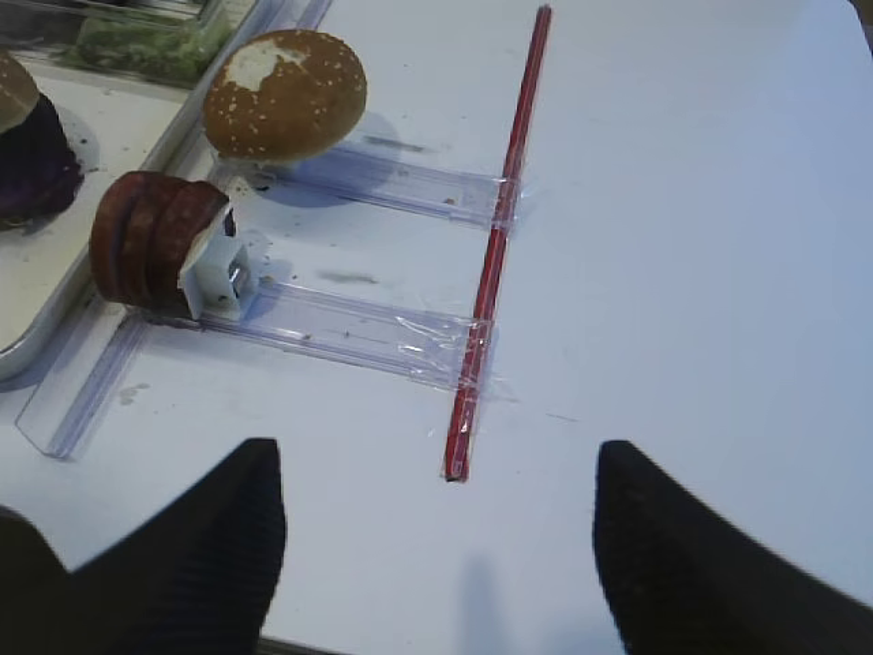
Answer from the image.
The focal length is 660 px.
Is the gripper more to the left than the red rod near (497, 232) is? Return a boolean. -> True
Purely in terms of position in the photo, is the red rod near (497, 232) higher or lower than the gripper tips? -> Higher
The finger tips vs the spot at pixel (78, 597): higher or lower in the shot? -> Higher
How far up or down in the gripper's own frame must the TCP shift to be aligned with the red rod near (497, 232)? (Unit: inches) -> down: 1.1
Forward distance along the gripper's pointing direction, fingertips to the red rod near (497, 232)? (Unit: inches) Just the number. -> 10.8
